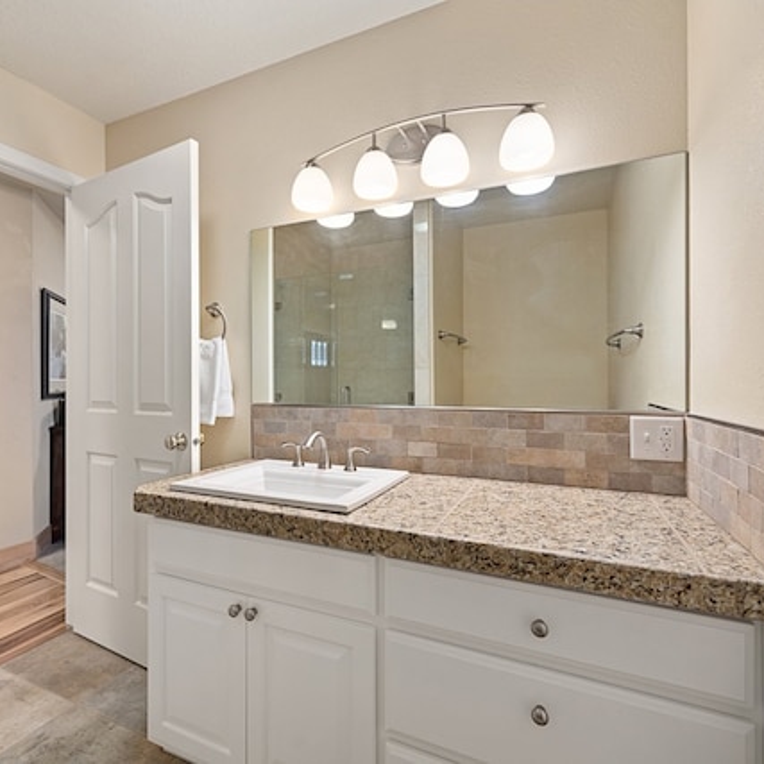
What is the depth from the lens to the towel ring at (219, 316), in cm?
206.4
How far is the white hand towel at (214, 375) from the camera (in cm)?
196.0
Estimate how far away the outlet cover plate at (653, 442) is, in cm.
130.9
